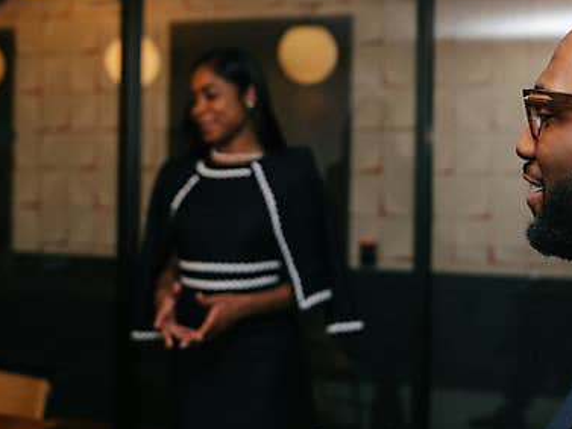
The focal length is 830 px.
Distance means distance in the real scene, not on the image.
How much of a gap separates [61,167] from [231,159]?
1.23 metres

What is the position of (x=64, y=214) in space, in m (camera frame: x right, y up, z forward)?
(-0.93, 0.00, 3.52)

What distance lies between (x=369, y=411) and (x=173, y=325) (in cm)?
100

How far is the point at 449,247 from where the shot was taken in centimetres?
301

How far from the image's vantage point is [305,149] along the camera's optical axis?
2.56 meters

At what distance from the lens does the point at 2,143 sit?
360cm

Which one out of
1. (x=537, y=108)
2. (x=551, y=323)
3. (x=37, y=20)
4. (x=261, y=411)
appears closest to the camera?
(x=537, y=108)

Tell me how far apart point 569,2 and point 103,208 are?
1.96 m

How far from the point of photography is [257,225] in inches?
97.6

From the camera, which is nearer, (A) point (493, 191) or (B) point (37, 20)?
(A) point (493, 191)

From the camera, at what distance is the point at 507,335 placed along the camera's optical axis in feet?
9.78

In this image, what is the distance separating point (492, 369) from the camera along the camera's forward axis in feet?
9.86

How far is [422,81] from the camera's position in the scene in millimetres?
2959

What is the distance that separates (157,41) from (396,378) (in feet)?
5.29

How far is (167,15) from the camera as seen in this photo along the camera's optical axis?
3304 millimetres

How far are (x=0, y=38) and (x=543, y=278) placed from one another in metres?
2.43

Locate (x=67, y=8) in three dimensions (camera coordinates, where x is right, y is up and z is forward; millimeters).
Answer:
(-902, 852, 3449)

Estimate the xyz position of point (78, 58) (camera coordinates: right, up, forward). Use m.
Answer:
(-0.86, 0.65, 3.45)

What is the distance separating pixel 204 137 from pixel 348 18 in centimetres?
87

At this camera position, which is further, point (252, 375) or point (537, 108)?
point (252, 375)

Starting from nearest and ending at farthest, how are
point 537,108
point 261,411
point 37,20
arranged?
point 537,108 → point 261,411 → point 37,20

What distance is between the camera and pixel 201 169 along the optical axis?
2.60 metres
